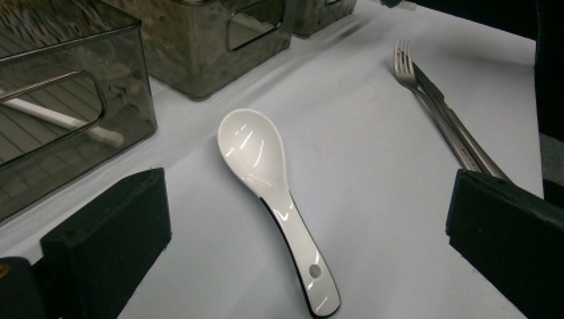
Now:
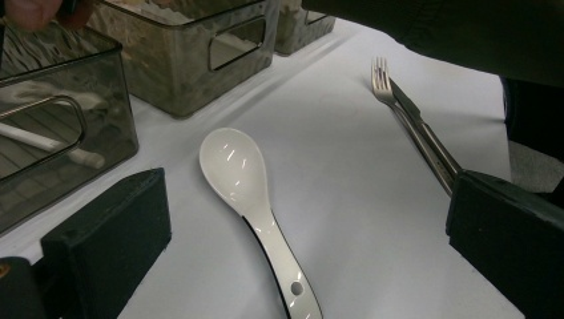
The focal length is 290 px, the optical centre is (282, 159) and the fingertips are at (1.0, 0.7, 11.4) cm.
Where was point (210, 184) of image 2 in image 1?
[228, 164]
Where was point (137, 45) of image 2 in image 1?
[156, 24]
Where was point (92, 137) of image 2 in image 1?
[111, 116]
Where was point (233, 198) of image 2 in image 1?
[251, 179]
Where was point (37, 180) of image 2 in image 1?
[60, 156]
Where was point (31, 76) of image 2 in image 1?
[48, 50]
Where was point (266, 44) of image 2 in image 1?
[285, 25]
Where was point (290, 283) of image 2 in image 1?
[308, 266]
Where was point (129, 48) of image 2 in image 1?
[149, 27]
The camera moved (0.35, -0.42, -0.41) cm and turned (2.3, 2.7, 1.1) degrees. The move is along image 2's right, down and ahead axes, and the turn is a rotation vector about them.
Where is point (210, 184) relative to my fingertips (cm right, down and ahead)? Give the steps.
Same point in image 1: (228, 164)
Lens distortion: small
Corrected for the turn = (228, 164) rotated by (-2.3, -2.7, -1.1) degrees = (214, 177)
Disparity in y = 177 - 184 = -7 px, too small to triangulate
Depth by eye ≈ 18.7 cm
Right of the camera = (x - centre x) × depth / focal length = (210 - 282) × 18.7 / 290 = -4.6 cm
Down from the camera = (y - centre y) × depth / focal length = (184 - 159) × 18.7 / 290 = 1.6 cm
Offset = (right, down, depth) - fingertips = (-4.6, 1.6, 18.7) - (1.0, 0.7, 11.4) = (-5.6, 0.9, 7.3) cm
Is that point where the fingertips would close? no
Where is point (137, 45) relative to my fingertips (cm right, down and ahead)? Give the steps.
Same point in image 1: (156, 24)
Lens distortion: small
Corrected for the turn = (156, 24) rotated by (-2.3, -2.7, -1.1) degrees = (139, 38)
Disparity in y = 38 - 45 = -7 px, too small to triangulate
Depth by eye ≈ 21.0 cm
Right of the camera = (x - centre x) × depth / focal length = (137 - 282) × 21.0 / 290 = -10.5 cm
Down from the camera = (y - centre y) × depth / focal length = (45 - 159) × 21.0 / 290 = -8.3 cm
Offset = (right, down, depth) - fingertips = (-10.5, -8.3, 21.0) - (1.0, 0.7, 11.4) = (-11.5, -9.0, 9.6) cm
Is that point where the fingertips would close? no
